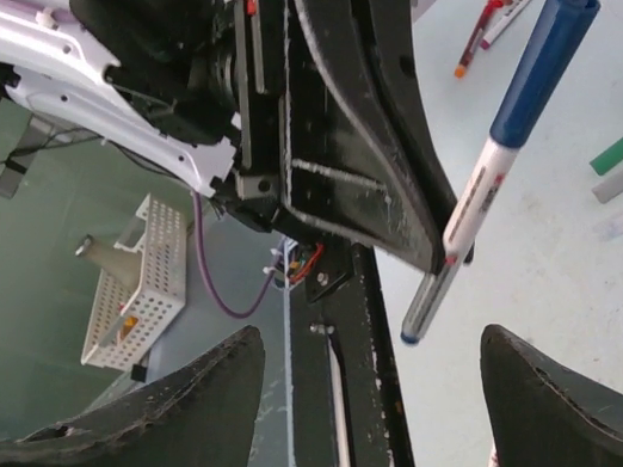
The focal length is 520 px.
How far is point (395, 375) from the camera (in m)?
0.462
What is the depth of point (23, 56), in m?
0.356
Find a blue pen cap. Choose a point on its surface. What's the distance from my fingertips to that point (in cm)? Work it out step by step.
Where the fingertips would meet: at (370, 332), depth ≈ 14.9 cm
Blue pen cap: at (571, 7), depth ≈ 11.9 cm
Ahead = object depth − fingertip depth = 11.9 − 14.9 = -3.0 cm
Right of the fingertips ≈ 4.7 cm
Down from the fingertips ≈ -7.9 cm
Total distance = √(ahead² + right² + down²) = √((-3.0)² + 4.7² + (-7.9)²) = 9.7 cm
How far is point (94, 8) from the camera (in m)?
0.232
